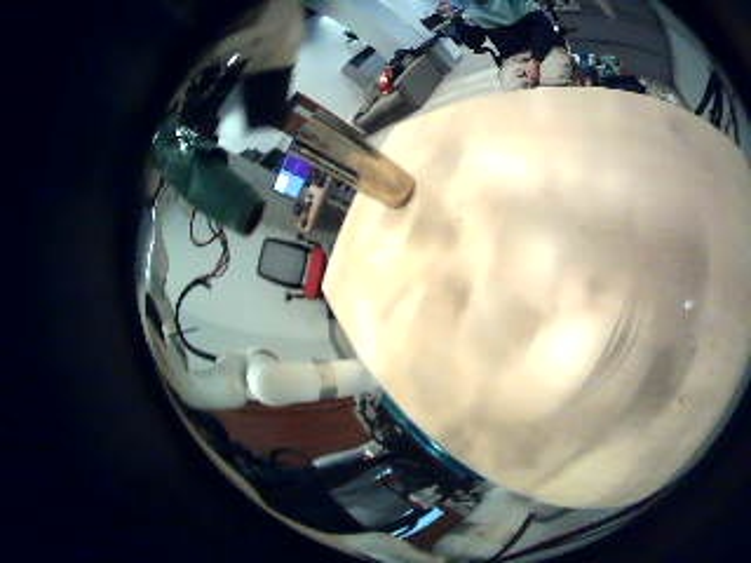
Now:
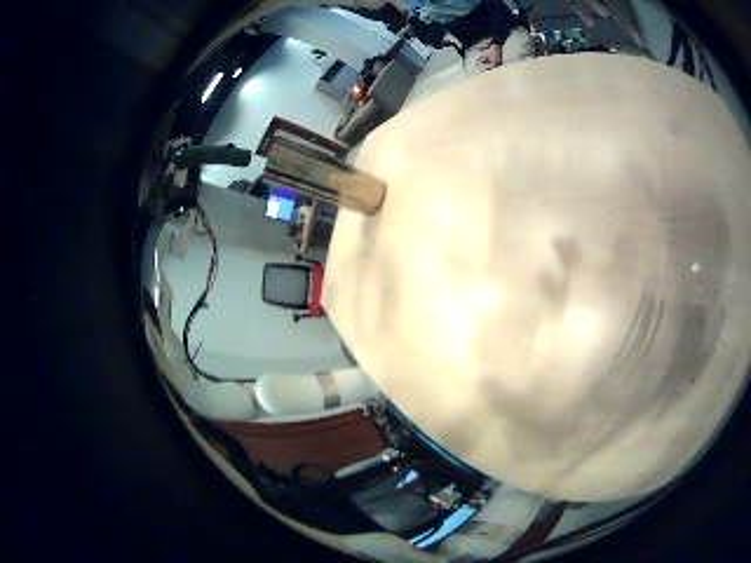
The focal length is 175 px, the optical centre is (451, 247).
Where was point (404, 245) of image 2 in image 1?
[431, 245]
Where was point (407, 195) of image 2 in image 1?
[438, 195]
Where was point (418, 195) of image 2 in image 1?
[452, 198]
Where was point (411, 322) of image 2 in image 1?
[430, 323]
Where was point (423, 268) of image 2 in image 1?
[450, 271]
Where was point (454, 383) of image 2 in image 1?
[468, 388]
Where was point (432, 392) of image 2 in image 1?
[443, 395]
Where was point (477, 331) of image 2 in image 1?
[502, 340]
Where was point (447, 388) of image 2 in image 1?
[460, 392]
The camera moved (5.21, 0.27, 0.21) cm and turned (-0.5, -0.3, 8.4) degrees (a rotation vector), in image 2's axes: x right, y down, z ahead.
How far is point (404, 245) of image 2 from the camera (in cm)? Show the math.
Same point in image 1: (431, 245)
Lens distortion: small
With the camera's turn undone = (431, 245) rotated by (0.5, 0.3, -8.4) degrees = (432, 246)
Disparity in x = 432 - 404 = 28 px
Pixels from centre = 432 - 451 = -19 px
Depth = (focal length * move right - pixels from centre * move ahead) / disparity = (175 * 5.21 - (-19) * 0.21) / 28 = (911.75 - (-3.99)) / 28 = 915.74 / 28 = 32.7 cm
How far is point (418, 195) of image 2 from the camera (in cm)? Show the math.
Same point in image 1: (452, 198)
Lens distortion: small
With the camera's turn undone = (452, 198) rotated by (0.5, 0.3, -8.4) degrees = (446, 197)
Disparity in x = 446 - 418 = 28 px
Pixels from centre = 446 - 451 = -5 px
Depth = (focal length * move right - pixels from centre * move ahead) / disparity = (175 * 5.21 - (-5) * 0.21) / 28 = (911.75 - (-1.05)) / 28 = 912.8 / 28 = 32.6 cm
